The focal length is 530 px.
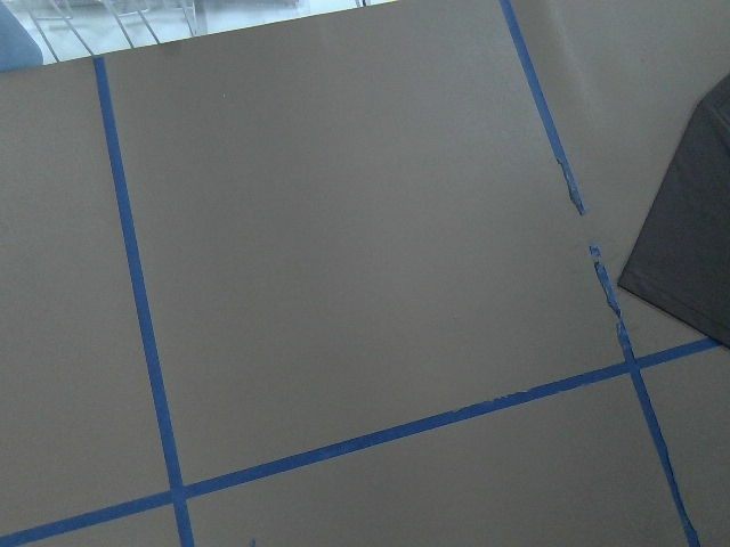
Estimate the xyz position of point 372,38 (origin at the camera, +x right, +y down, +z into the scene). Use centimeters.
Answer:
(0.7, -23.4, 52.1)

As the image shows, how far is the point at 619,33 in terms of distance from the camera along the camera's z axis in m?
0.543

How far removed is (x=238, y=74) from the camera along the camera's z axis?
502mm

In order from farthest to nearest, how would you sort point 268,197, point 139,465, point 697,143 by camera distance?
point 697,143, point 268,197, point 139,465

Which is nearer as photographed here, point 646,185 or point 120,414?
point 120,414

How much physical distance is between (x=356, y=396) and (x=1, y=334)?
0.984 feet

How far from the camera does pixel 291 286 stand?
0.466 metres

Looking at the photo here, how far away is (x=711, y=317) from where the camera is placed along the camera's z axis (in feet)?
1.596

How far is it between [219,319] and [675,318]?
410mm

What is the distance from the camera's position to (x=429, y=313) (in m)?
0.469

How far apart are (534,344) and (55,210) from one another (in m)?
0.438

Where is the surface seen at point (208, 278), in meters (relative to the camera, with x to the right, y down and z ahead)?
(-0.137, 0.002, 0.462)

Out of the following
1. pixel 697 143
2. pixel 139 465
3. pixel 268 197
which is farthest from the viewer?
pixel 697 143

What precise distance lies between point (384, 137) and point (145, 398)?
313 mm

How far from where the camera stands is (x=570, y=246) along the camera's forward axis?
491 mm

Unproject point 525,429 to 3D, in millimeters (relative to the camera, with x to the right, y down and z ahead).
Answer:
(137, 131, 455)

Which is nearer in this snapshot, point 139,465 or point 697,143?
point 139,465

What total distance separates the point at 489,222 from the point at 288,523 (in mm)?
312

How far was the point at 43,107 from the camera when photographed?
0.482 metres

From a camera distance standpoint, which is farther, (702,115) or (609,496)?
(702,115)

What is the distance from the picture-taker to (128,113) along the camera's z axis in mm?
487

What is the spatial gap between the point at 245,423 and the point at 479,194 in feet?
0.956

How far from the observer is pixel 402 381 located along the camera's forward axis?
1.495ft
